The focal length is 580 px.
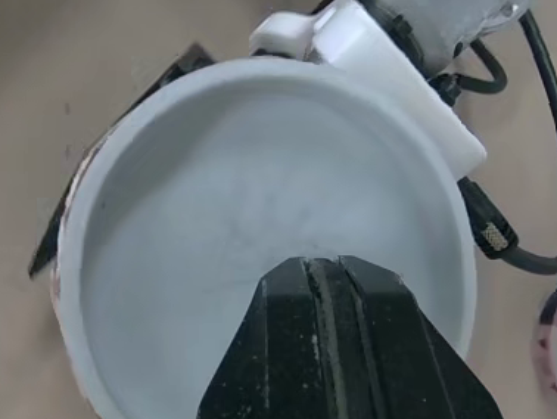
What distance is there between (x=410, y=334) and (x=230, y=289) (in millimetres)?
45

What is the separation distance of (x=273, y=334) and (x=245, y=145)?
0.05 m

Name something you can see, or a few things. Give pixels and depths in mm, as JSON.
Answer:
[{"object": "whitish lid", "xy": [257, 222], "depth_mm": 109}]

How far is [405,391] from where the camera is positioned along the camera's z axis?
0.201ft

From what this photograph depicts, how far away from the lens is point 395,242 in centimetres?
11.2

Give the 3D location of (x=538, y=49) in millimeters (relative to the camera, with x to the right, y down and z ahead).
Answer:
(102, -63, 226)

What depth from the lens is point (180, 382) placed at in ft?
0.32

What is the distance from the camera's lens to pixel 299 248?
11.0 centimetres

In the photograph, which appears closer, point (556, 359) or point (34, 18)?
point (34, 18)

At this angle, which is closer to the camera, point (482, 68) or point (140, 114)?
point (140, 114)

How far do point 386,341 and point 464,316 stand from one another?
0.05 meters

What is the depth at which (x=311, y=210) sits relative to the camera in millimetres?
111

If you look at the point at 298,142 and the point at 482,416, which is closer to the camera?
the point at 482,416

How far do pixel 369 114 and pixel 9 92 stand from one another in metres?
0.15

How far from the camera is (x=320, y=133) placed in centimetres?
10.7

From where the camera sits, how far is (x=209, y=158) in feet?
0.35

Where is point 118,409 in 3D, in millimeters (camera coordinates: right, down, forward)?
(-24, 30, 87)

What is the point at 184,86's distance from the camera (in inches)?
3.67
